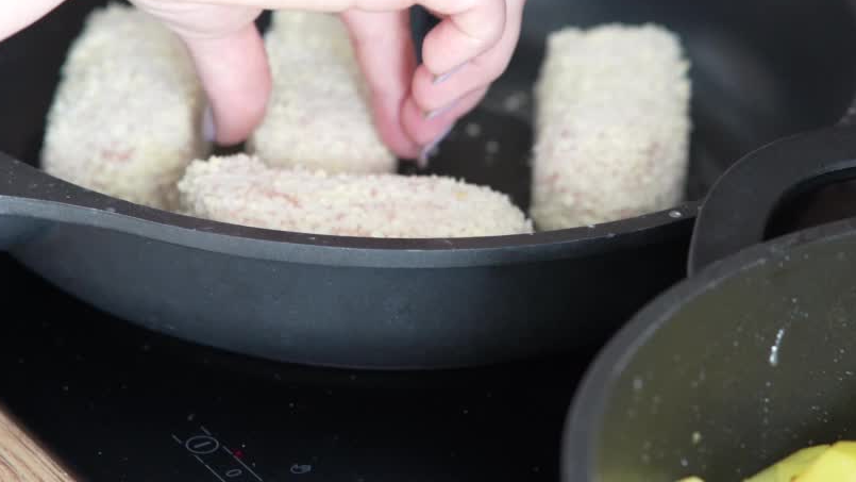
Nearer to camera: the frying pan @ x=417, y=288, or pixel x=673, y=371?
pixel x=673, y=371

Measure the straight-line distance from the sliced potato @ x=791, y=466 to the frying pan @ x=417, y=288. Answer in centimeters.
12

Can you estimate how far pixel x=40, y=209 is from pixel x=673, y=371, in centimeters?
19

